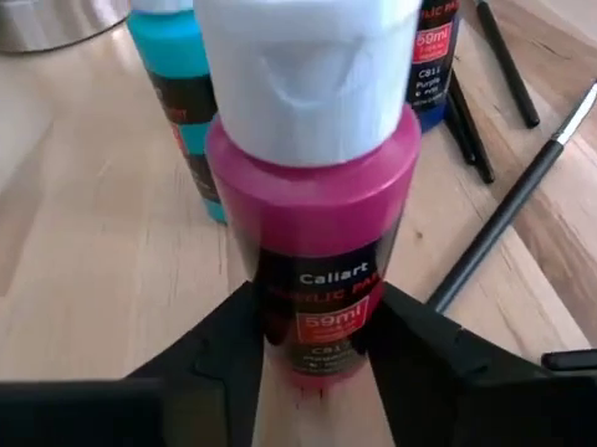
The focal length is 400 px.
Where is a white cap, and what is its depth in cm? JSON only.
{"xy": [310, 56], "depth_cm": 4.3}
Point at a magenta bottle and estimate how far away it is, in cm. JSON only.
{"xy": [312, 137], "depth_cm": 5.0}
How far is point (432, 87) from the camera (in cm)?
15.4
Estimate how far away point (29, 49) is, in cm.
28.5
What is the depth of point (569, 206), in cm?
13.9
